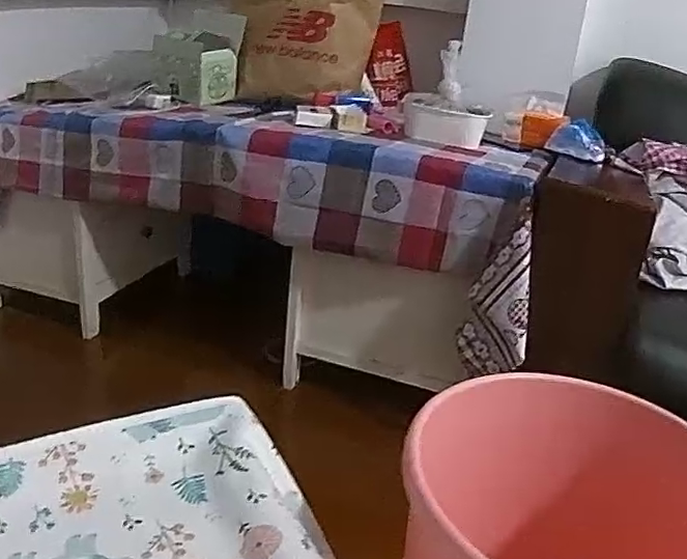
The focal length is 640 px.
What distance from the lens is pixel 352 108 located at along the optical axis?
1.244 m

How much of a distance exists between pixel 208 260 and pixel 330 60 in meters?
0.700

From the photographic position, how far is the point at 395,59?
166.0 centimetres

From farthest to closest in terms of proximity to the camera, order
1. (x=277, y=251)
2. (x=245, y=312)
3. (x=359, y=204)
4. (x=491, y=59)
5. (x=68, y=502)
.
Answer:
(x=277, y=251), (x=245, y=312), (x=491, y=59), (x=359, y=204), (x=68, y=502)

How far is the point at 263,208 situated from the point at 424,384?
44.7 centimetres

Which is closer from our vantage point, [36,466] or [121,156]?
[36,466]

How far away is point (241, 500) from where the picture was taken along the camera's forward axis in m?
0.310

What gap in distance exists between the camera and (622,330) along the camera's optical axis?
0.938m

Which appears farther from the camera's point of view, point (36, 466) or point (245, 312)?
point (245, 312)

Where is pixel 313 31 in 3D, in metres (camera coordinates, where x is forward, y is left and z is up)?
(1.364, 0.072, 0.562)

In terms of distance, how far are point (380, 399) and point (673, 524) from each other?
3.128 feet

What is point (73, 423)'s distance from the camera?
1.126 m

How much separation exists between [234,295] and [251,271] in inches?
6.42

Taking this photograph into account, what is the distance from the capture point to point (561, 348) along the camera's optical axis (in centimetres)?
98.5

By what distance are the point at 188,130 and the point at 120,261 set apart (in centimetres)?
48.1

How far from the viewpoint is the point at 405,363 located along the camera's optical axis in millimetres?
1213

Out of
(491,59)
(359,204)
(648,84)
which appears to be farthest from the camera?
(491,59)

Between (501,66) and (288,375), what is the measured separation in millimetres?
899

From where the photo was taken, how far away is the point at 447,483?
0.370 metres

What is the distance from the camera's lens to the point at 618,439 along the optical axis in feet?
1.308

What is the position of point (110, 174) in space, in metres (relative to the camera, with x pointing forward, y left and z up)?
(1.230, 0.468, 0.228)

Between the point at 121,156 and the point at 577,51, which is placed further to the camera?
the point at 577,51

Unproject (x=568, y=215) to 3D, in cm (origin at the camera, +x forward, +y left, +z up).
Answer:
(92.2, -33.3, 10.6)
